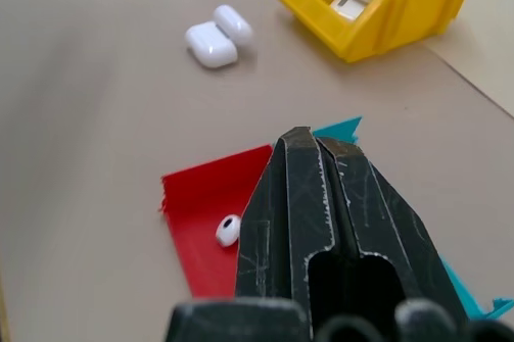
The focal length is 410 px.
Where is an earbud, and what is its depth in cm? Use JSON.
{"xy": [227, 232], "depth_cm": 23.6}
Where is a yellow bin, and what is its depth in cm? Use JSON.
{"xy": [411, 10], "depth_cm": 37.1}
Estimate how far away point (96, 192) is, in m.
0.253
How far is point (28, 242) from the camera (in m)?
0.226
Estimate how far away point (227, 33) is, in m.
0.353
